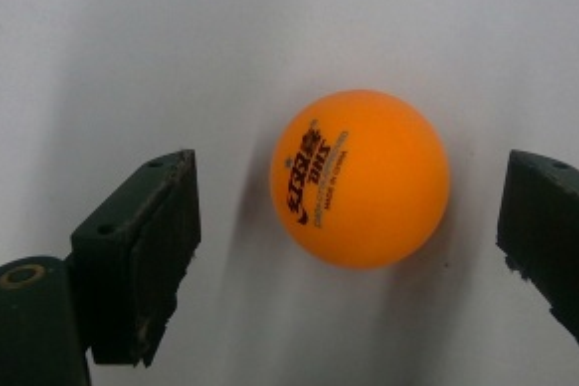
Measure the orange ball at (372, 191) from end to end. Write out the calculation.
True size ≈ 3.5 cm
Edge pixels: (296, 115), (423, 242)
Size in pixels = √((423 - 296)² + (242 - 115)²) = 180 px
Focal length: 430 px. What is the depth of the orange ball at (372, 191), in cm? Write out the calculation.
Depth = focal length × true size / size in pixels = 430 × 3.5 / 180 = 8.4 cm
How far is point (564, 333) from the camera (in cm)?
11.8
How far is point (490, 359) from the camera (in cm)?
12.0
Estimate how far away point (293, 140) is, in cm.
8.2
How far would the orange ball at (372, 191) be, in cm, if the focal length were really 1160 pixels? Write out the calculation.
Depth = focal length × true size / size in pixels = 1160 × 3.5 / 180 = 22.6 cm
